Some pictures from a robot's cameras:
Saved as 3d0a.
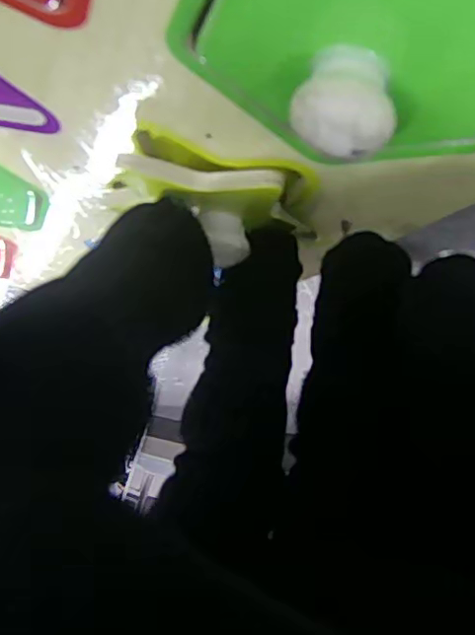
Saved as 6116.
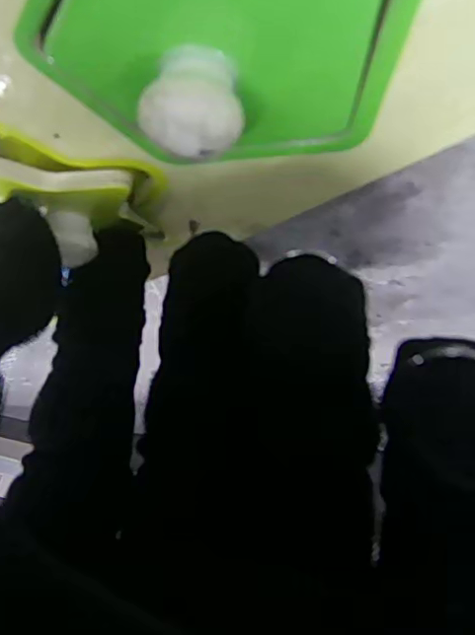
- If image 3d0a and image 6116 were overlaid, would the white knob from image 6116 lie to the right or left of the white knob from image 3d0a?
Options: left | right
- left
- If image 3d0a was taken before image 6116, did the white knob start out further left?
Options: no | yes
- no
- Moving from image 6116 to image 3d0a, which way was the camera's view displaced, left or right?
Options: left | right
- left
